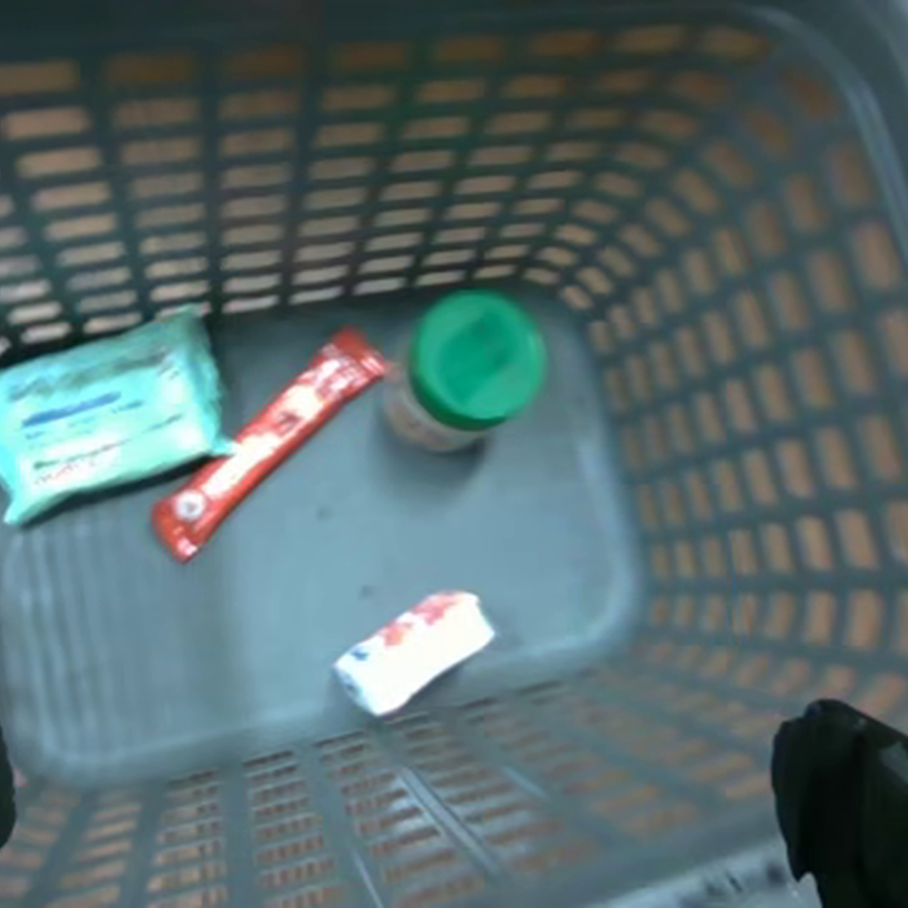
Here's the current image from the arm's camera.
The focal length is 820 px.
For an arm entering from the left edge of the camera's view, which of the green wipes pack at (89, 414) or the green-lidded jar at (462, 372) is first in line? Answer in JSON. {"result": "the green wipes pack"}
Which piece, left or right, would the red sachet at (268, 447) land in if the picture were sliced top to bottom at a point between the green wipes pack at (89, 414) and the red sachet at (268, 447)? Answer in JSON. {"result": "right"}
If y increases upward from the bottom of the image, is the y of the small white tube at (414, 649) minus the y of the red sachet at (268, 447) positive or negative? Answer in JSON. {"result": "negative"}
Which way in the image should the red sachet at (268, 447) be dragged so it ends up nearer the green-lidded jar at (462, 372), left or right? Answer in JSON. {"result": "right"}
